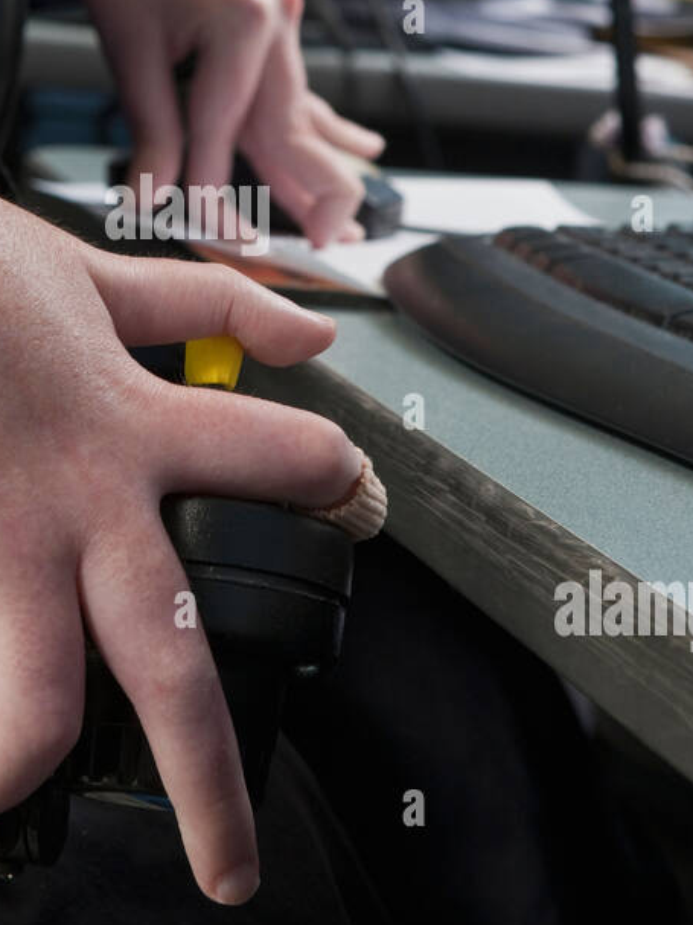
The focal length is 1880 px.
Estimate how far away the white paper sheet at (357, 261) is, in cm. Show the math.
Opposite edges: (61, 216), (590, 216)
Physical size: about 28.0 cm
Apparent size = 590 - 61 = 529 px
Depth = focal length * physical size / apparent size = 1880 * 28.0 / 529 = 99.5 cm
